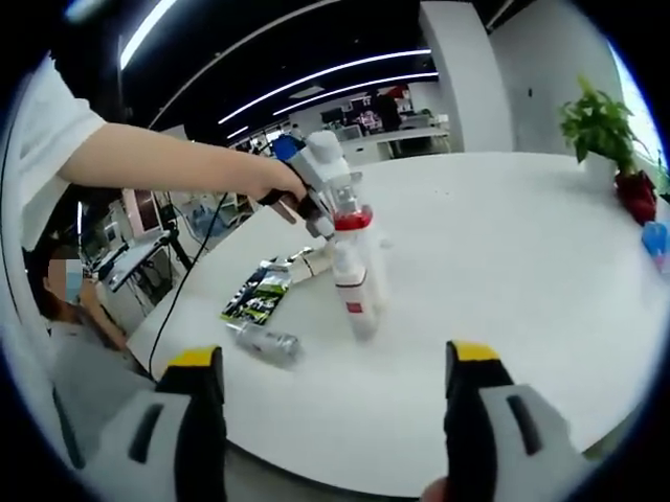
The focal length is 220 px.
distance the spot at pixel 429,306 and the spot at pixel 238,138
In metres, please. 6.069 metres
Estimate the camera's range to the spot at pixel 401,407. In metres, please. 0.155 metres
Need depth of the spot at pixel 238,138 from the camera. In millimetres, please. 4840 millimetres
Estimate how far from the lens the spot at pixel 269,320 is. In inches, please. 12.1 inches
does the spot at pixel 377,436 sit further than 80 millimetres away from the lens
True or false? true
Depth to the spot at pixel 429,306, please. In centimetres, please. 24.6 centimetres
